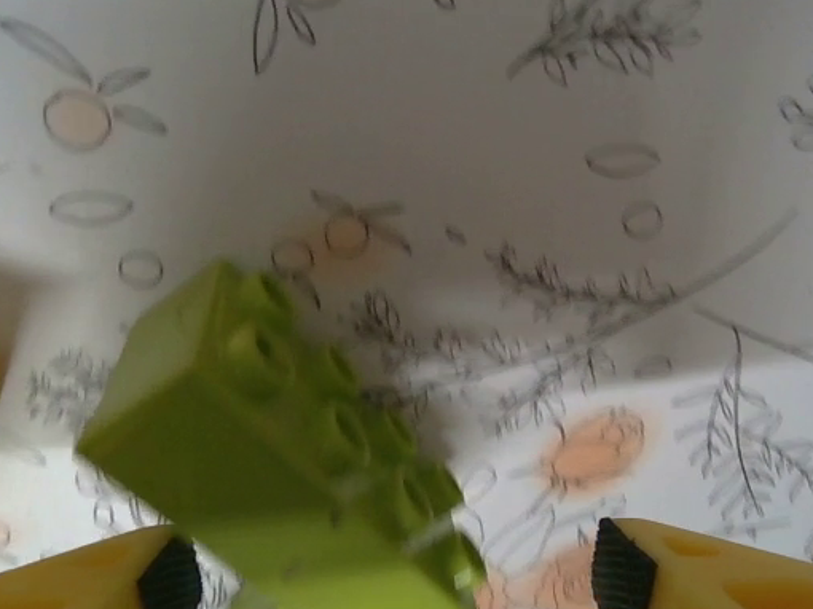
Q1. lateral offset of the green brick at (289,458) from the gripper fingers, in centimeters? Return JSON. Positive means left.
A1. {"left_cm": 1.3}

